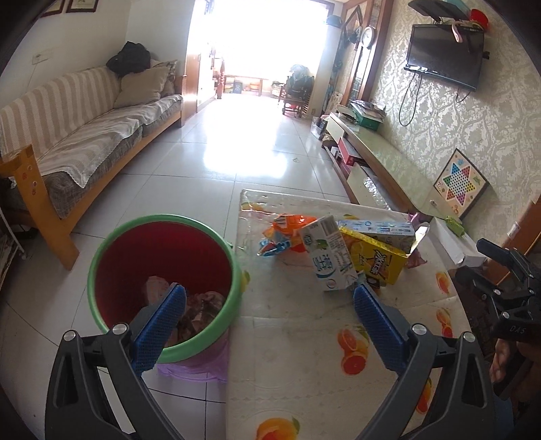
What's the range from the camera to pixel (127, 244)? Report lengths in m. 0.303 meters
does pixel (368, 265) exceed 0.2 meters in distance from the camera yes
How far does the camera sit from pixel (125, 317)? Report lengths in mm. 280 millimeters
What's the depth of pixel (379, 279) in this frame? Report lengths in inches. 12.3 inches
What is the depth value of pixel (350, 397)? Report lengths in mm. 195 millimeters
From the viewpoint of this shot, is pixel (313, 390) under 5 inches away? no
